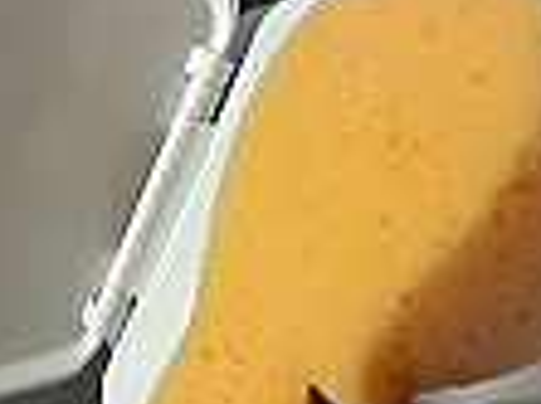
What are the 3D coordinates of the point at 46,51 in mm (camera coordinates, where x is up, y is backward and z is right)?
(83, -234, -123)

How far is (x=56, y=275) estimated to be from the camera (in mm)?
283

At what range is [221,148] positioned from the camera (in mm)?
275

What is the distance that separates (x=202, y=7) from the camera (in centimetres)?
26.3

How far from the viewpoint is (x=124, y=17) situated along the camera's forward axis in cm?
24.5

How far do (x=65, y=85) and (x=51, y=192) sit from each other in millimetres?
66

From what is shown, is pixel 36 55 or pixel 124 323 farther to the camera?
pixel 124 323

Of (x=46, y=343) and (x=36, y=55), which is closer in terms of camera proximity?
(x=36, y=55)

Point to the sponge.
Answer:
(397, 206)

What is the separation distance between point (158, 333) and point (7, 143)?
0.148 metres

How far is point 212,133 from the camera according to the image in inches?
10.82

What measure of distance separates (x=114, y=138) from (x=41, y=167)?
4.6 centimetres

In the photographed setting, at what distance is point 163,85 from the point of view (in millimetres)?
269

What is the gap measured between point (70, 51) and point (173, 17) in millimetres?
62

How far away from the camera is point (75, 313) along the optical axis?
30.0 cm

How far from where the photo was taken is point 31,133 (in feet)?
0.806

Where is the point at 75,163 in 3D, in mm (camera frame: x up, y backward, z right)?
(24, -263, -120)
